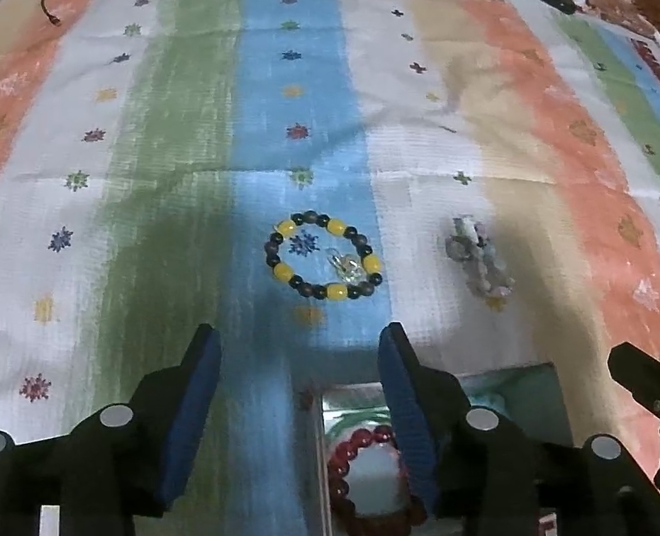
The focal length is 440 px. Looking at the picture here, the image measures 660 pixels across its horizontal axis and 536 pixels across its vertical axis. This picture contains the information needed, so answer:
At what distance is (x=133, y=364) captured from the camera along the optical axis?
0.830 ft

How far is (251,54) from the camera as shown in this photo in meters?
0.417

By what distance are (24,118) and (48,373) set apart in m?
0.267

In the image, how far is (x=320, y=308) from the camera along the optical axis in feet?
0.977

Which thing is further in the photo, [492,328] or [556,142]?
[556,142]

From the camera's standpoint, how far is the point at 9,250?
27.3 centimetres

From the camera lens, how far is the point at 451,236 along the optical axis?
337 mm

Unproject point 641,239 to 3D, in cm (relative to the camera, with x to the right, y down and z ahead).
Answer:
(32.6, -2.1, 36.9)

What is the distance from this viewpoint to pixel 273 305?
0.293m

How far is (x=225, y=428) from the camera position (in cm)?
24.6

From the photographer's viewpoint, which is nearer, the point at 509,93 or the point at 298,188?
the point at 298,188

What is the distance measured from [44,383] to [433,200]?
0.324m

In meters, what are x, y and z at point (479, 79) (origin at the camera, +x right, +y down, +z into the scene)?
(0.174, -0.211, 0.443)

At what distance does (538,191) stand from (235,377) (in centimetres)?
31.0

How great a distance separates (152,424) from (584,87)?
2.035 feet

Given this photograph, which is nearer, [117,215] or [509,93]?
[117,215]

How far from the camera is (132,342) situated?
0.854ft
